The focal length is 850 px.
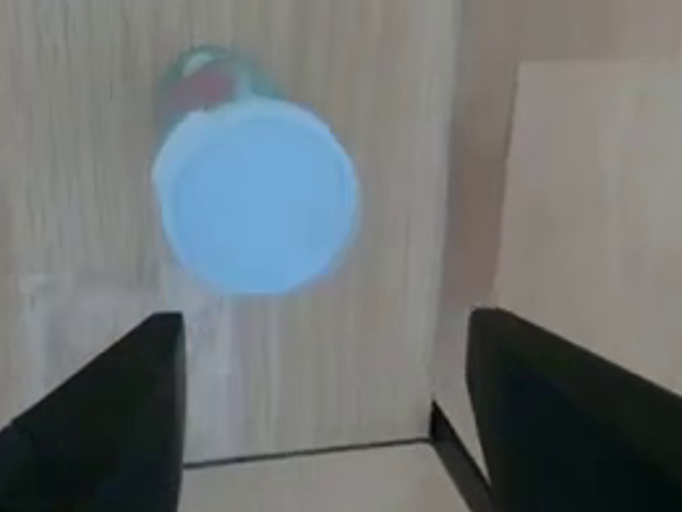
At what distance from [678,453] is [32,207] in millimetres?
129

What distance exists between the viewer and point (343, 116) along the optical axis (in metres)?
0.172

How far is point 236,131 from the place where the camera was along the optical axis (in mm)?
106

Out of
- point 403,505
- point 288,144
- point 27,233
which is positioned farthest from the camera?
point 403,505

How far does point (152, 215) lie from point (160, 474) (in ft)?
0.273

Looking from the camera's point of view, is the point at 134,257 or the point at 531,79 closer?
the point at 134,257

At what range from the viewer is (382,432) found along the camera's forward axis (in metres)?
0.201

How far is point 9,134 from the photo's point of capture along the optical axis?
0.515ft

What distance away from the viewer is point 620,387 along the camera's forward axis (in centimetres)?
8.8

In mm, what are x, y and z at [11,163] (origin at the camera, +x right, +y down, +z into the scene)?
(-64, -18, 159)

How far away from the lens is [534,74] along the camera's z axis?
0.229 meters

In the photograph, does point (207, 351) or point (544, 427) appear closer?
point (544, 427)

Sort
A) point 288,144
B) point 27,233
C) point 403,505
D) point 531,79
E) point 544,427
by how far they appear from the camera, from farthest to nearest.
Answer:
point 403,505
point 531,79
point 27,233
point 288,144
point 544,427

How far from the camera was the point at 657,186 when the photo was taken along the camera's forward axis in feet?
0.823

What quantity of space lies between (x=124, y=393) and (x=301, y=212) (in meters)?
0.039

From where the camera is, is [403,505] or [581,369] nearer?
[581,369]

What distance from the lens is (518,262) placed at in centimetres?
24.9

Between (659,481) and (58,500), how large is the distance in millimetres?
47

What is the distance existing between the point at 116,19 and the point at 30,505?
114mm

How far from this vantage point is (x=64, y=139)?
0.525ft

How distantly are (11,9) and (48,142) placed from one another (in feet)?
0.085

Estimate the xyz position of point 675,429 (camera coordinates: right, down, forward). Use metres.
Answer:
(0.029, 0.015, 0.078)

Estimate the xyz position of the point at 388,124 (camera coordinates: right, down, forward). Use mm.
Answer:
(9, -27, 175)
